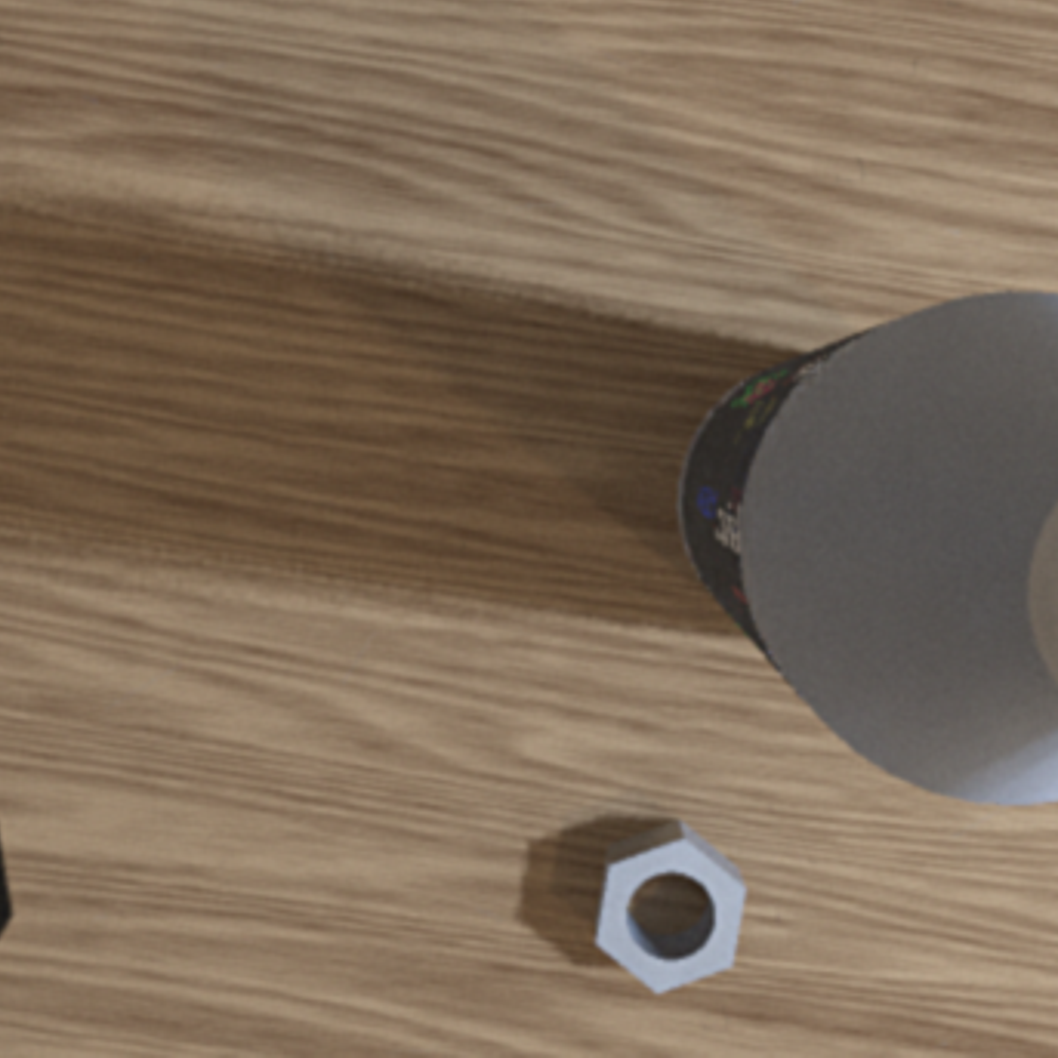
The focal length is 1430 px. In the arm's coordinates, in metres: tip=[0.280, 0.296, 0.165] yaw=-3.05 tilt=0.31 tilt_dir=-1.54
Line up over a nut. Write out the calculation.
Nut: at (680, 948)
Where the gripper would land: (587, 582)
Gap right in the image ≈ 0.021 m
Gap up in the image ≈ -0.085 m
Image right, in the arm's axes = (cos(yaw), sin(yaw)) = (cos(-3.05), sin(-3.05)) = (-0.996, -0.091)
Image up, in the arm's axes = (-sin(yaw), cos(yaw)) = (0.091, -0.996)
Move = gap right · image right + gap up · image up = 0.021 · (-0.996, -0.091) + (-0.085) · (0.091, -0.996) = (-0.029, 0.083) m
Goal = tip + move = (0.280, 0.296) + (-0.029, 0.083) = (0.251, 0.379) m
Length of the move = √((-0.029)² + 0.083²) = 0.088 m
Lined up to begin with (within 0.02 m)? 0.088 ≥ 0.02, so no
